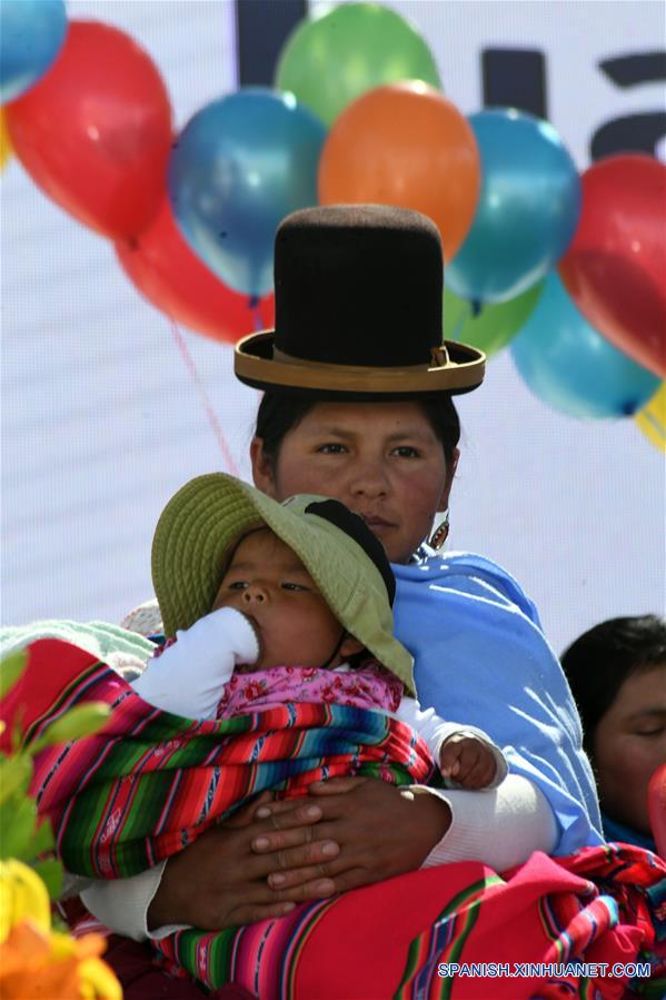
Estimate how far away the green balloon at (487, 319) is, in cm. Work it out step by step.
Edges: (444, 299), (539, 299)
True size: about 27.4 cm
Size in pixels = 539 - 444 = 95 px
Focal length: about 3540 px
Depth = focal length * true size / size in pixels = 3540 * 27.4 / 95 = 1021.0 cm
